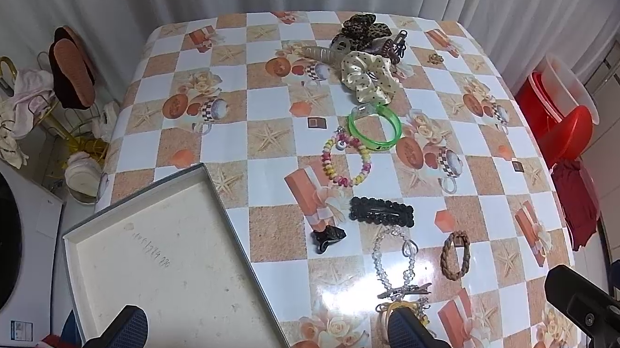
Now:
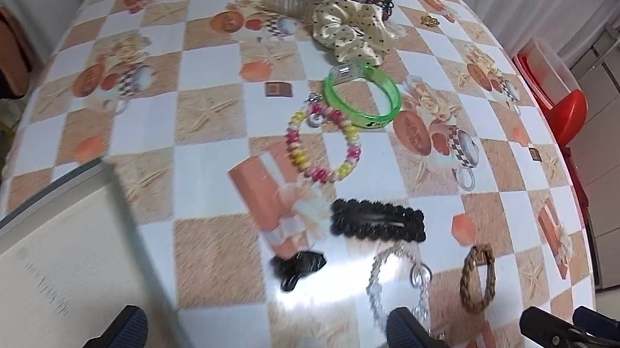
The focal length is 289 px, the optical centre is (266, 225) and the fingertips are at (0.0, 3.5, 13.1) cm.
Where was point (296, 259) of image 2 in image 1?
[327, 232]
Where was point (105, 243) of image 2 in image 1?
[201, 219]
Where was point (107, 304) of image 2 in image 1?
[202, 259]
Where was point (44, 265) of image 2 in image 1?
[149, 234]
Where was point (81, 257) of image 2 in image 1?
[182, 228]
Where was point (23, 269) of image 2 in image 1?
[130, 237]
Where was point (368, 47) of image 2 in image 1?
[380, 90]
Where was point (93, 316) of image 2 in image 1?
[190, 267]
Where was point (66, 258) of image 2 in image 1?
[170, 229]
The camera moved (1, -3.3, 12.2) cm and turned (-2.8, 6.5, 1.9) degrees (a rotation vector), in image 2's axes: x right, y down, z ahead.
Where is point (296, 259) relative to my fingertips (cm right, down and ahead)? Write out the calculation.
Match in image 1: (327, 232)
Lens distortion: small
With the camera's turn undone = (327, 232) rotated by (2.8, -6.5, -1.9) degrees = (293, 216)
Disparity in y = 216 - 259 = -43 px
Pixels from centre = 216 - 225 = -9 px
Depth = (focal length * move down - pixels from centre * move ahead) / disparity = (289 * (-3.3) - (-9) * 12.2) / (-43) = (-953.7 - (-109.8)) / (-43) = -843.9 / (-43) = 19.6 cm
Right of the camera = (x - centre x) * depth / focal length = (296 - 266) * 19.6 / 289 = 2.0 cm
Down from the camera = (y - centre y) * depth / focal length = (259 - 225) * 19.6 / 289 = 2.3 cm
Offset = (right, down, depth) - fingertips = (2.0, 2.3, 19.6) - (0.0, 3.5, 13.1) = (2.0, -1.2, 6.5) cm
Would closing now pinch that exact spot? no
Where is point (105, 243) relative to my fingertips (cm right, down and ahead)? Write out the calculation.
Match in image 1: (201, 219)
Lens distortion: too large to triangulate
Depth by eye ~ 19.7 cm
Right of the camera ~ -12.3 cm
Down from the camera ~ 1.3 cm
Offset = (right, down, depth) - fingertips = (-12.3, 1.3, 19.7) - (0.0, 3.5, 13.1) = (-12.3, -2.2, 6.6) cm
Would closing now pinch that exact spot? no
